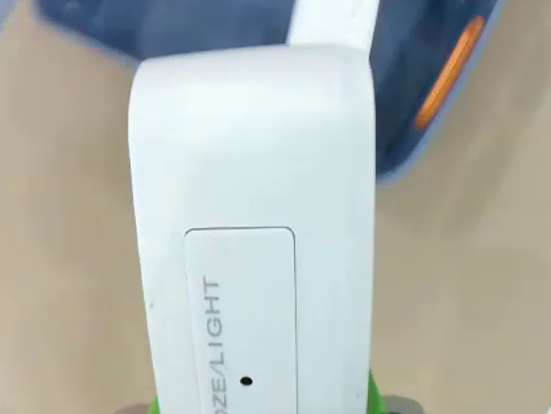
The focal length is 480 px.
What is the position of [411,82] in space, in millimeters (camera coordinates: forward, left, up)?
(338, -100, 93)

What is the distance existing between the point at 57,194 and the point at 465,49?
32.7cm

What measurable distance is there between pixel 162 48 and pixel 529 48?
29.1cm

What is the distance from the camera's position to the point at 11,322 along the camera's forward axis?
380 millimetres

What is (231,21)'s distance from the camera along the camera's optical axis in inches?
13.83

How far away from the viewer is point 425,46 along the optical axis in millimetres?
335

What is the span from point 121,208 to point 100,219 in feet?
0.069

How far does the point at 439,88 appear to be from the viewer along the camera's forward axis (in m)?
0.274

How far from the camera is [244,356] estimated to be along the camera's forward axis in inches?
3.93

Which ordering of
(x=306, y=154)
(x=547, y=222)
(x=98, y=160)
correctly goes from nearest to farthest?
(x=306, y=154) < (x=547, y=222) < (x=98, y=160)

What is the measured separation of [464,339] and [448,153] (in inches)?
5.61

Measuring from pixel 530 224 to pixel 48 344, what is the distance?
414 millimetres

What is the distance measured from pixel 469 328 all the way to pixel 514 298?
0.043 m

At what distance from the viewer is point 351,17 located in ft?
0.866

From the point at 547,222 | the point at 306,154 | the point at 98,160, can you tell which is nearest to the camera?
the point at 306,154

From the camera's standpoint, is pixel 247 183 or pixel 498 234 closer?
pixel 247 183

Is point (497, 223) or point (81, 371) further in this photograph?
point (81, 371)

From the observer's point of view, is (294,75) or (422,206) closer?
(294,75)

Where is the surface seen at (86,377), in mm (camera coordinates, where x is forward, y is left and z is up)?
(373, 164, -145)

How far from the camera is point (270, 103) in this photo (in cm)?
9.0

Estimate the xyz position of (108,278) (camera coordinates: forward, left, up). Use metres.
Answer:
(0.369, 0.135, -0.057)

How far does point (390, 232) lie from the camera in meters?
0.346

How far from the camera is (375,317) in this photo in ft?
1.140
